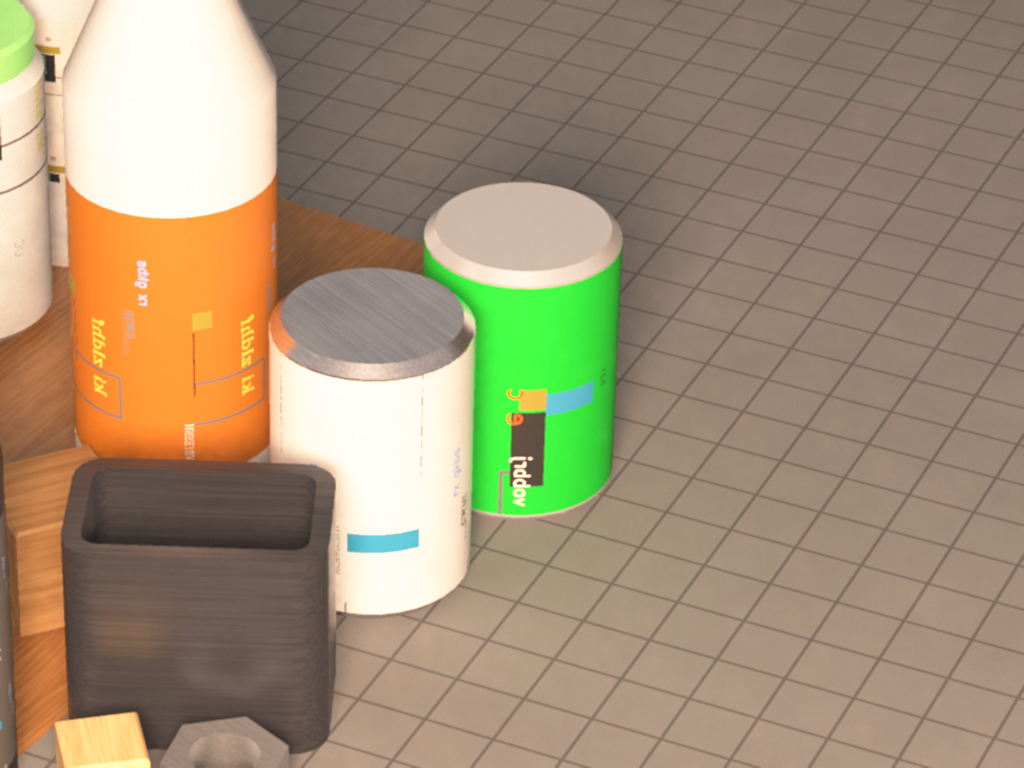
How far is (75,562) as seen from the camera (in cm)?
137.0

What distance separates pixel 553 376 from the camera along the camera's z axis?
149.9 centimetres

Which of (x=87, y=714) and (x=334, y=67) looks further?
(x=334, y=67)

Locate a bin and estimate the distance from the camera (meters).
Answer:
[201,595], 1.374 meters

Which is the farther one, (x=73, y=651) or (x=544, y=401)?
(x=544, y=401)

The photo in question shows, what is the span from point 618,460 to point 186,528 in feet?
0.709

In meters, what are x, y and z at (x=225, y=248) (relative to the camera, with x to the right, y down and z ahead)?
(-0.102, -0.048, 1.437)

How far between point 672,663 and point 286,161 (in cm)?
39.5

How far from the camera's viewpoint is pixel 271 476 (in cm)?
141.2

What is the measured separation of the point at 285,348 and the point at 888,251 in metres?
0.371

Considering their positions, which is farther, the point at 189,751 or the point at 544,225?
the point at 544,225

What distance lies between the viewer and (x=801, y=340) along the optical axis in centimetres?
165.1

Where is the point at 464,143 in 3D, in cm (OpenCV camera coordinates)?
(-2.1, -10.6, 178.3)

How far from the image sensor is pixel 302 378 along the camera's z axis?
4.689ft

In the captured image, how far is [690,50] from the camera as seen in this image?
186.3 cm

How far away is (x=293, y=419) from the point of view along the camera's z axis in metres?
1.442

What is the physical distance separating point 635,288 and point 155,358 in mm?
292

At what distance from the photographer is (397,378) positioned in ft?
4.661
